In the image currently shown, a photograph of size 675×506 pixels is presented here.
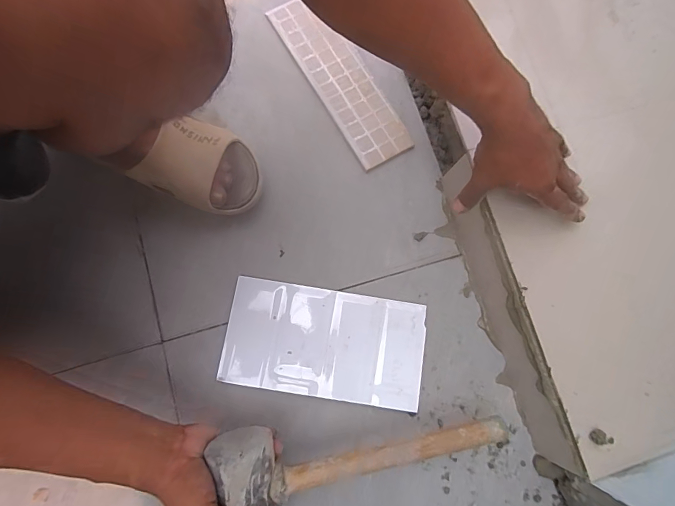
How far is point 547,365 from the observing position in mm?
414

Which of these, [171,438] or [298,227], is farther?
[298,227]

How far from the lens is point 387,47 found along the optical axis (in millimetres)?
301

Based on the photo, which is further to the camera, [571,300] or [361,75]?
[361,75]

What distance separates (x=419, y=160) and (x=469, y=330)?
9.64 inches

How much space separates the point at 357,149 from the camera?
0.547 m

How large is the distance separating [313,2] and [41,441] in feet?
1.303

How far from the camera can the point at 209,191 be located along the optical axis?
47.9 cm

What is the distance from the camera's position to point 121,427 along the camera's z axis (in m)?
0.347

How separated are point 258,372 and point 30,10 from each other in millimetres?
410

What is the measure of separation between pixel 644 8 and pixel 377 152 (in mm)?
396

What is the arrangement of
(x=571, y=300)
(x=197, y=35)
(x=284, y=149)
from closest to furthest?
(x=197, y=35), (x=571, y=300), (x=284, y=149)

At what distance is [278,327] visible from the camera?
0.489 metres

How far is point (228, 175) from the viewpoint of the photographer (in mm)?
500

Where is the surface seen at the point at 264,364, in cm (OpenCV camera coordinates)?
(-9.0, 13.8, 47.7)

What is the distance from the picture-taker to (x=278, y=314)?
0.493 metres

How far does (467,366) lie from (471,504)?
158mm

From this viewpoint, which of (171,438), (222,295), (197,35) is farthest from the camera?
(222,295)

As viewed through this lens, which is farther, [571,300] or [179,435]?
[571,300]

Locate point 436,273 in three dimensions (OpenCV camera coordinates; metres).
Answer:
(0.133, 0.028, 0.521)

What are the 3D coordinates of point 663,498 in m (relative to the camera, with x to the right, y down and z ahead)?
(0.286, 0.216, 0.340)

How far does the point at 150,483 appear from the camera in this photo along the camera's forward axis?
1.115 ft
